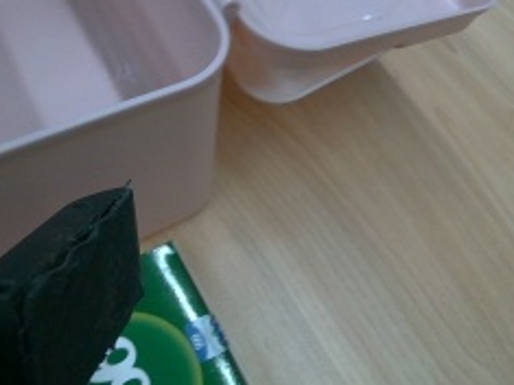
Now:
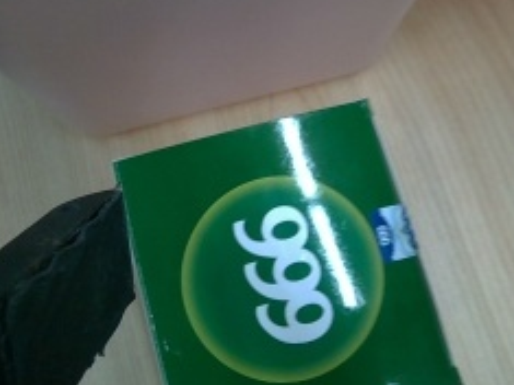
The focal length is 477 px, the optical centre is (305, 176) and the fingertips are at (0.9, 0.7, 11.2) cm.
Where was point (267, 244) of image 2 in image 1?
[103, 371]
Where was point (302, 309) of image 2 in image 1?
out of view
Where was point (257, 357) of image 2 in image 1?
out of view
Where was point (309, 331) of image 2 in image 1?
out of view
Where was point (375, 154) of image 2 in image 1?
[182, 280]
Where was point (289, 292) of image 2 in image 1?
out of view
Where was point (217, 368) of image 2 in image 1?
out of view
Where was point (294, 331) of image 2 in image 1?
out of view
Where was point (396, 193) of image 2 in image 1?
[206, 305]
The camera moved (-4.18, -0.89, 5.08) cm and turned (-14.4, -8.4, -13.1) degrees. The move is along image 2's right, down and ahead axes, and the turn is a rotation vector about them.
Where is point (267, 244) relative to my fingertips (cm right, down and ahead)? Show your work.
Same point in image 1: (103, 371)
Lens distortion: small
Corrected for the turn = (103, 371) rotated by (14.4, 8.4, 13.1) degrees = (168, 199)
Parallax in x = 168 - 267 = -99 px
Pixels from centre = 168 - 305 = -137 px
Depth = (focal length · move right - pixels from centre · move ahead) / parallax = (477 · (-4.18) - (-137) · 5.08) / (-99) = (-1993.86 - (-695.96)) / (-99) = -1297.9 / (-99) = 13.1 cm
Right of the camera = (x - centre x) · depth / focal length = (267 - 305) · 13.1 / 477 = -1.0 cm
Down from the camera = (y - centre y) · depth / focal length = (244 - 176) · 13.1 / 477 = 1.9 cm
From the fingertips = (right, down, depth) - fingertips = (-1.0, 1.9, 13.1) - (0.9, 0.7, 11.2) = (-1.9, 1.2, 1.9) cm
Between the fingers? maybe
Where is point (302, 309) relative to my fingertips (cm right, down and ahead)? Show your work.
Same point in image 1: out of view, so can't triangulate
Depth ≈ 12.8 cm
Right of the camera = (x - centre x) · depth / focal length = (302 - 305) · 12.8 / 477 = -0.1 cm
Down from the camera = (y - centre y) · depth / focal length = (309 - 176) · 12.8 / 477 = 3.6 cm
From the fingertips = (right, down, depth) - fingertips = (-0.1, 3.6, 12.8) - (0.9, 0.7, 11.2) = (-1.0, 2.9, 1.6) cm
Between the fingers? no
